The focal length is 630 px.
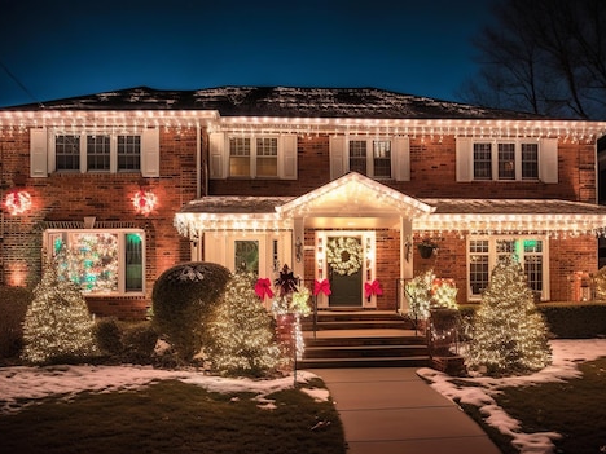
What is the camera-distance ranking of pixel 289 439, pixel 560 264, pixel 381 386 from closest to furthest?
1. pixel 289 439
2. pixel 381 386
3. pixel 560 264

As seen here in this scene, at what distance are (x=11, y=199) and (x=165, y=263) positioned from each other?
14.1 ft

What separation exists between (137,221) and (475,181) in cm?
979

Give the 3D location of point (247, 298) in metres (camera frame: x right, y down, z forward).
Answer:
(-1.01, 1.31, 11.57)

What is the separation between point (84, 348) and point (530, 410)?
8.36 metres

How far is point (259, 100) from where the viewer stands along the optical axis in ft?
66.1

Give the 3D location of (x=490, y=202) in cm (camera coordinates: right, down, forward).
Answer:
(541, -71, 1813)

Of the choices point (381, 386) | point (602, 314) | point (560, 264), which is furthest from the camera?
point (560, 264)

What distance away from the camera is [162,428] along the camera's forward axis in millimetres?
8344

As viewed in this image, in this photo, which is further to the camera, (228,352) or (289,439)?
(228,352)

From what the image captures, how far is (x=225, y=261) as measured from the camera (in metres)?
17.6

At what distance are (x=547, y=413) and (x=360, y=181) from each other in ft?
24.8

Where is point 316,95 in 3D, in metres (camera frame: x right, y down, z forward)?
(0.46, -4.44, 21.14)

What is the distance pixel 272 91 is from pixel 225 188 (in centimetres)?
510

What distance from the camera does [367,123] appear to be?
18.0m

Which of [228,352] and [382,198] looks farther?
[382,198]

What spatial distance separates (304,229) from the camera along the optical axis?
18.0 m

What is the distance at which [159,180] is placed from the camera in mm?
16986

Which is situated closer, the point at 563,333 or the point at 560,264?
the point at 563,333

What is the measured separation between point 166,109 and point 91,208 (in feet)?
11.0

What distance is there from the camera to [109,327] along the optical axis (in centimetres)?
1306

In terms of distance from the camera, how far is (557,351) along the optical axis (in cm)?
1363

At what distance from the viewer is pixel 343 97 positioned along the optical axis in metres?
20.8
